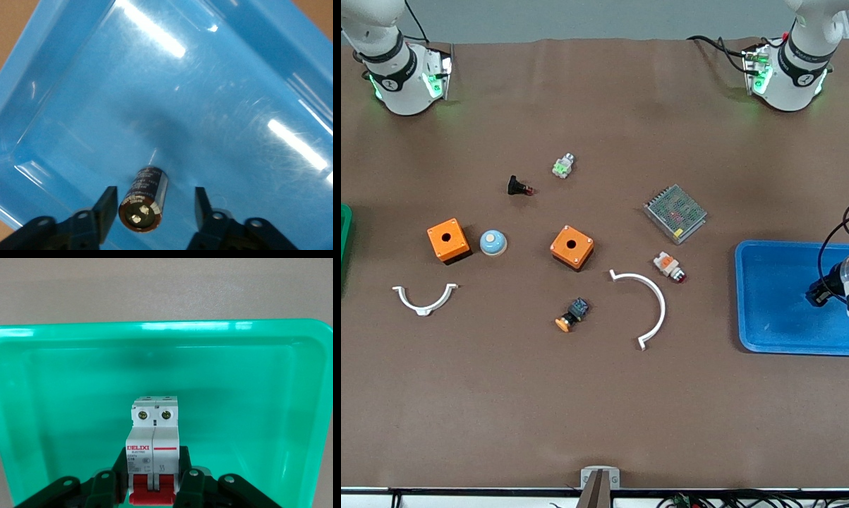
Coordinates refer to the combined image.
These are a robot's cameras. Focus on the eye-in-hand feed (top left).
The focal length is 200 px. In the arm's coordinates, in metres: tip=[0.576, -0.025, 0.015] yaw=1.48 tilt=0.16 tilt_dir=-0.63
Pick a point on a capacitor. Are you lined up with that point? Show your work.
Capacitor: pixel (146, 199)
Going straight down, the gripper lands at: (155, 203)
Error right in the image ~ -0.002 m
Error up in the image ~ 0.020 m
Image right, in the arm's axes = (cos(yaw), sin(yaw)) = (cos(1.48), sin(1.48)) = (0.091, 0.996)
Image up, in the arm's axes = (-sin(yaw), cos(yaw)) = (-0.996, 0.091)
Move = error right * image right + error up * image up = -0.002 * (0.091, 0.996) + 0.020 * (-0.996, 0.091) = (-0.020, 0.000) m
Target = tip + move = (0.576, -0.025) + (-0.020, 0.000) = (0.556, -0.025) m
Distance to move = sqrt((-0.020)**2 + 0.000**2) = 0.02000 m
Lined up (within 0.02 m)? 0.02000 >= 0.02, so no
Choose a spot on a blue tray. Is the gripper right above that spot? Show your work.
Blue tray: pixel (234, 104)
Going straight down, the gripper lands at: (155, 203)
Error right in the image ~ 0.062 m
Error up in the image ~ 0.078 m
Image right, in the arm's axes = (cos(yaw), sin(yaw)) = (cos(1.48), sin(1.48)) = (0.091, 0.996)
Image up, in the arm's axes = (-sin(yaw), cos(yaw)) = (-0.996, 0.091)
Move = error right * image right + error up * image up = 0.062 * (0.091, 0.996) + 0.078 * (-0.996, 0.091) = (-0.072, 0.069) m
Target = tip + move = (0.576, -0.025) + (-0.072, 0.069) = (0.504, 0.044) m
Distance to move = sqrt((-0.072)**2 + 0.069**2) = 0.100 m
Lined up (within 0.02 m)? 0.100 >= 0.02, so no
